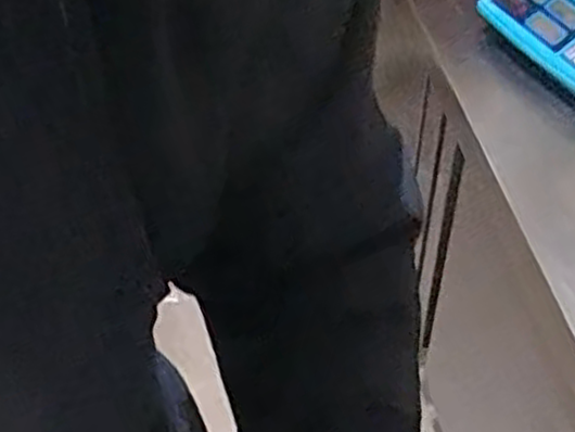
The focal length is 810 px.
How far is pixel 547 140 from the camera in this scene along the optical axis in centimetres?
106.2

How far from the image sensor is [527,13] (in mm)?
1103

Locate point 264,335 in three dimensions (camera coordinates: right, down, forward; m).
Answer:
(-0.012, 0.064, 0.427)

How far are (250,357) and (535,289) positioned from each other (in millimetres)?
543

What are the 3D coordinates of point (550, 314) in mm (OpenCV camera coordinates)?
(291, 108, 860)

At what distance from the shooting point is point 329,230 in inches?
15.58

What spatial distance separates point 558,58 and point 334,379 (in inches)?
31.23

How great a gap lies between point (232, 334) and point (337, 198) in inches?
4.26

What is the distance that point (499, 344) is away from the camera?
1011 mm

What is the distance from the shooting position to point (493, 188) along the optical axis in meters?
0.978

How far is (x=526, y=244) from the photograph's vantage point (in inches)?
35.71

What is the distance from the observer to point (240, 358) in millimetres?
448

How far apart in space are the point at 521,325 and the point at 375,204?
62.0cm

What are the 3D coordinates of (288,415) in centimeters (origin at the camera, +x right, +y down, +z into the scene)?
(0.0, 10.7, 42.8)

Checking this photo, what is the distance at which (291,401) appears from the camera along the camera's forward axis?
42.4cm

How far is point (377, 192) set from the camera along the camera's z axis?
38.7 centimetres
